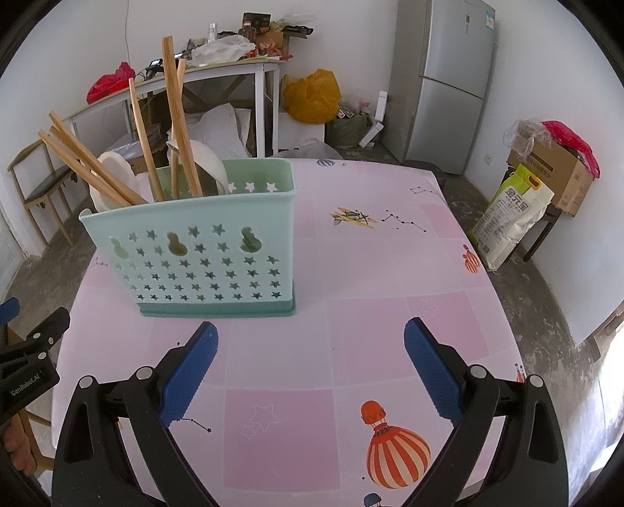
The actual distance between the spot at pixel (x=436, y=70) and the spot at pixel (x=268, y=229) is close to 178 centimeters.
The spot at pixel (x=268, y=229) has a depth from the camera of 17 centimeters.
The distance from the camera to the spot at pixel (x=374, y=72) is 155 centimeters.
